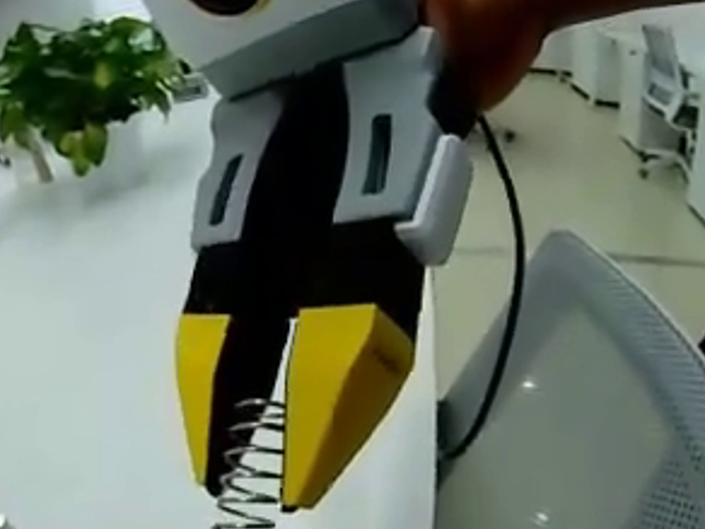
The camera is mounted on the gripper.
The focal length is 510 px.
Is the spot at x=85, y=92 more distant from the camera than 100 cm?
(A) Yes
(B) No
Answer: B
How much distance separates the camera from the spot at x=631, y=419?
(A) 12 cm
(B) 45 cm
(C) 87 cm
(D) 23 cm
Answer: D
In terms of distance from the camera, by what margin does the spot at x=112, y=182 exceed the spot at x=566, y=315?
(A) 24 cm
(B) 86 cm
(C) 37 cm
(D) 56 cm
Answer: D
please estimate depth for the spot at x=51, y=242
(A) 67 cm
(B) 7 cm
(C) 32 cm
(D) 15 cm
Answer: A
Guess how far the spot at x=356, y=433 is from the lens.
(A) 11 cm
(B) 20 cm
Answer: A
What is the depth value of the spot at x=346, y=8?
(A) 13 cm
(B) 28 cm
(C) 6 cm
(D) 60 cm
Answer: A
